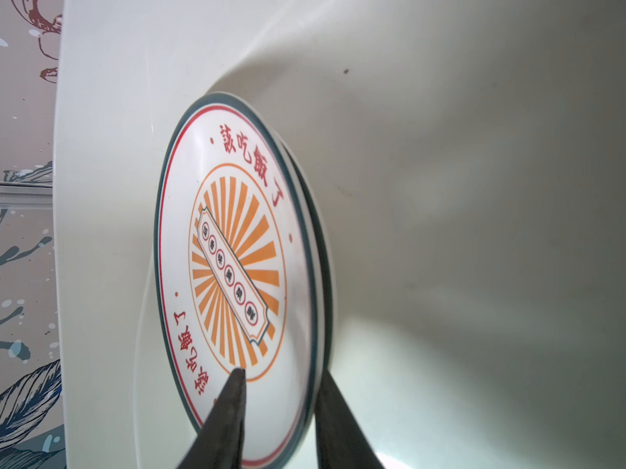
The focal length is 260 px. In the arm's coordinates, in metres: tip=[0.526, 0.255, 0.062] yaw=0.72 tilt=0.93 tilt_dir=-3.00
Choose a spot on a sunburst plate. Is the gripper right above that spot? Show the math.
Sunburst plate: pixel (229, 264)
Spot straight below the gripper: (302, 370)
Gap right in the picture ≈ -0.062 m
Gap up in the picture ≈ 0.032 m
Picture right, in the arm's axes = (cos(yaw), sin(yaw)) = (cos(0.72), sin(0.72)) = (0.752, 0.659)
Picture up, in the arm's axes = (-sin(yaw), cos(yaw)) = (-0.659, 0.752)
Move = gap right * picture right + gap up * picture up = -0.062 * (0.752, 0.659) + 0.032 * (-0.659, 0.752) = (-0.068, -0.017) m
Target = tip + move = (0.526, 0.255) + (-0.068, -0.017) = (0.458, 0.238) m
Length of the move = sqrt((-0.068)^2 + (-0.017)^2) = 0.070 m
Lined up (within 0.02 m)? 0.070 >= 0.02, so no
